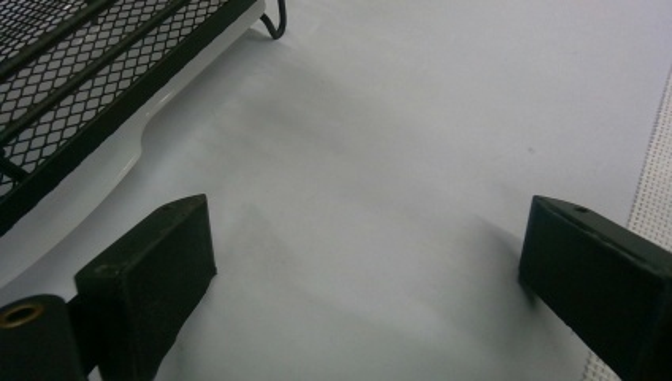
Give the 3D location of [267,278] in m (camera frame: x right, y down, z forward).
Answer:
(-0.020, 0.025, 0.098)

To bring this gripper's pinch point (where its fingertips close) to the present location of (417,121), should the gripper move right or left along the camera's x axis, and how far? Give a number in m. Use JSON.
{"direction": "right", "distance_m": 0.021}

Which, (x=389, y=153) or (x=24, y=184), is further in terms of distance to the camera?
(x=389, y=153)

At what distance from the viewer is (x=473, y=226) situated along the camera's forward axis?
105 millimetres

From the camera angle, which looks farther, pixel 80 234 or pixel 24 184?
pixel 80 234

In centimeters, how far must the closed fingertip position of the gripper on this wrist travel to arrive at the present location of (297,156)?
2.9

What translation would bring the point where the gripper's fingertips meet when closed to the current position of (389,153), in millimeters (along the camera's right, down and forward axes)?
(9, -19, 5)

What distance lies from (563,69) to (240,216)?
0.134m

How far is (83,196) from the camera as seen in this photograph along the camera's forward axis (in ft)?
0.294

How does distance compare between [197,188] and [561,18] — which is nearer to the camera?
[197,188]

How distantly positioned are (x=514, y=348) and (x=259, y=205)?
0.082 meters

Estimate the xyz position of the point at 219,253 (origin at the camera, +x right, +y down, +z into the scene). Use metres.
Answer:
(-0.034, 0.019, 0.102)

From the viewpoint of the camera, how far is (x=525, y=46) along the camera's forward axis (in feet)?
0.460

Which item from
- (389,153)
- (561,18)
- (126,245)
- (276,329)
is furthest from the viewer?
(561,18)

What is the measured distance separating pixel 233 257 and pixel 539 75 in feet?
0.429

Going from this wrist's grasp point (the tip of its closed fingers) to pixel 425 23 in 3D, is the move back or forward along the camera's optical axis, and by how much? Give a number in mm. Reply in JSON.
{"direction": "forward", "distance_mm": 35}

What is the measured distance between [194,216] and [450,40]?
12.4 cm

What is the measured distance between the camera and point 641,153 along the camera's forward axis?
116 mm

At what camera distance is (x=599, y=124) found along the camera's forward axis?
122 mm

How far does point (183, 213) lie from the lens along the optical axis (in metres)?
0.074

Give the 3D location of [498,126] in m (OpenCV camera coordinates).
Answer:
(0.058, -0.023, 0.122)

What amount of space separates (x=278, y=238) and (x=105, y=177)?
0.050 m

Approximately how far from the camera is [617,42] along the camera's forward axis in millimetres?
141

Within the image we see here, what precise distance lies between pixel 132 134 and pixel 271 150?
0.042 metres

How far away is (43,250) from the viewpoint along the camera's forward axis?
0.086 m

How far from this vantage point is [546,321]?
3.64 inches

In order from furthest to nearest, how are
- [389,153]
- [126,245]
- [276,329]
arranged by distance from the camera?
[389,153], [276,329], [126,245]
